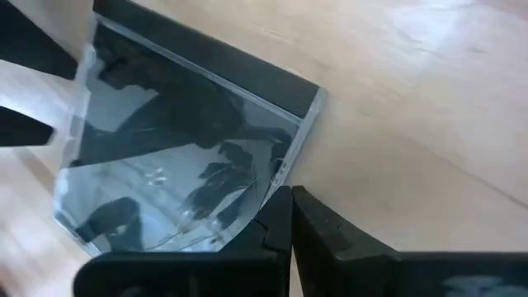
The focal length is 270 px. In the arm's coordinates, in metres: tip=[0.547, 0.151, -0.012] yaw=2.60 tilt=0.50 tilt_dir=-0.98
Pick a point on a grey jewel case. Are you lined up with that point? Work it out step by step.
Grey jewel case: pixel (182, 157)
Spot straight below the gripper: (291, 197)
Error right in the picture ≈ -0.053 m
Error up in the picture ≈ 0.012 m
Picture right, in the arm's axes = (cos(yaw), sin(yaw)) = (cos(2.60), sin(2.60)) = (-0.857, 0.516)
Picture up, in the arm's axes = (-sin(yaw), cos(yaw)) = (-0.516, -0.857)
Move = error right × picture right + error up × picture up = -0.053 × (-0.857, 0.516) + 0.012 × (-0.516, -0.857) = (0.039, -0.038) m
New position = tip + move = (0.547, 0.151) + (0.039, -0.038) = (0.586, 0.113) m
Distance to move = √(0.039² + (-0.038)²) = 0.054 m
Lined up (within 0.02 m)? 0.054 ≥ 0.02, so no
